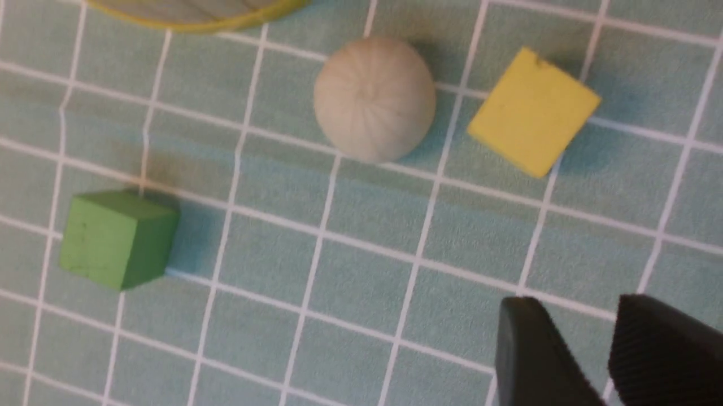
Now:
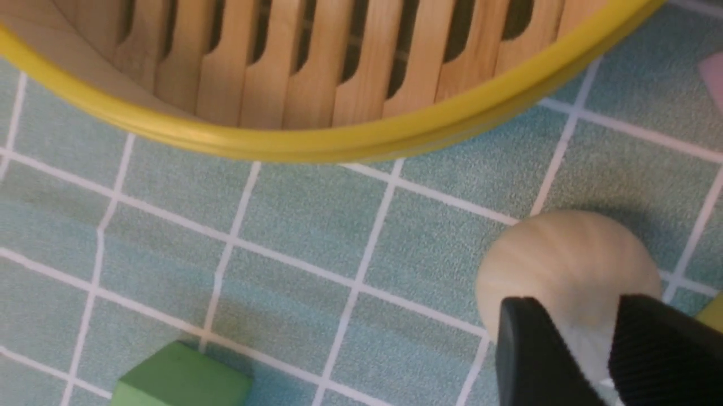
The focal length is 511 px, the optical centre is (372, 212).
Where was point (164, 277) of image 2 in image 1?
[109, 140]
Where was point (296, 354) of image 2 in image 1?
[208, 186]
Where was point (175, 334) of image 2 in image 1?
[121, 185]
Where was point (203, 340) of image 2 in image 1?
[141, 187]
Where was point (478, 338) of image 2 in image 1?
[333, 156]
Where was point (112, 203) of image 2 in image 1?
[69, 88]
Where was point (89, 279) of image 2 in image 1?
[57, 151]
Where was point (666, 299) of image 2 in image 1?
[458, 105]
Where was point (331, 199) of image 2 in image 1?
[220, 64]
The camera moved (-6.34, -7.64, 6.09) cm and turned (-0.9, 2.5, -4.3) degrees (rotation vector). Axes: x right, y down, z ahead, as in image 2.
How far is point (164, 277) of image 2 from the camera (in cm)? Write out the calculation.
In image 1: (109, 140)
Lens distortion: small
Corrected for the turn = (109, 140) rotated by (0.9, -2.5, 4.3) degrees = (86, 109)
Parallax in y = 109 - 277 = -168 px
Pixels from centre = 109 - 212 = -103 px
Depth = (focal length * move down - pixels from centre * move ahead) / parallax = (511 * (-7.64) - (-103) * 6.09) / (-168) = (-3904.04 - (-627.27)) / (-168) = -3276.77 / (-168) = 19.5 cm
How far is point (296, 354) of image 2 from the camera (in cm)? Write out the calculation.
In image 1: (208, 186)
Lens distortion: small
Corrected for the turn = (208, 186) rotated by (0.9, -2.5, 4.3) degrees = (186, 164)
Parallax in y = 164 - 354 = -190 px
Pixels from centre = 164 - 212 = -48 px
Depth = (focal length * move down - pixels from centre * move ahead) / parallax = (511 * (-7.64) - (-48) * 6.09) / (-190) = (-3904.04 - (-292.32)) / (-190) = -3611.72 / (-190) = 19.0 cm
